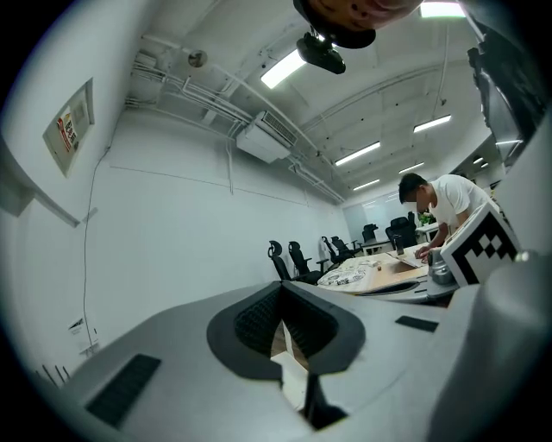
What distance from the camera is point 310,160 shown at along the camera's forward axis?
3.79 m

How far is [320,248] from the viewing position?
11.361 ft

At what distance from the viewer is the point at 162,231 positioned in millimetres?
1049

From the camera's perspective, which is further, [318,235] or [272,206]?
[318,235]

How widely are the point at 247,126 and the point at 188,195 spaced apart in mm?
1370

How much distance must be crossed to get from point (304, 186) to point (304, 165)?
2.009 ft

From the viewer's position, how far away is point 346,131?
106.11 inches

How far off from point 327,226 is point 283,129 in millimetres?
3413

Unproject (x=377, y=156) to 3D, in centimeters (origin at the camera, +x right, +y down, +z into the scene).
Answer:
(373.3, -238.6, 392.8)

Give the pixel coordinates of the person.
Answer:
[440, 203]

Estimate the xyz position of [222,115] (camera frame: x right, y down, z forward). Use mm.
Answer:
(-800, -1505, 1491)

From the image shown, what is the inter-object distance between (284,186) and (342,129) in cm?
207.8

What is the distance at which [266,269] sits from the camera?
191.8cm

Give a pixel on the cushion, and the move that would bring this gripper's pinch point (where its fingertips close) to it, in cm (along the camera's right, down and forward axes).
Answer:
[354, 274], offset (51.7, 32.6, 67.9)

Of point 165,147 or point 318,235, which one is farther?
point 318,235

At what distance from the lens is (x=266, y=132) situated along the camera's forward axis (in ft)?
5.75

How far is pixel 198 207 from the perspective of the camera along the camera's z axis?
1.41 m

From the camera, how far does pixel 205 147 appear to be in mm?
1640
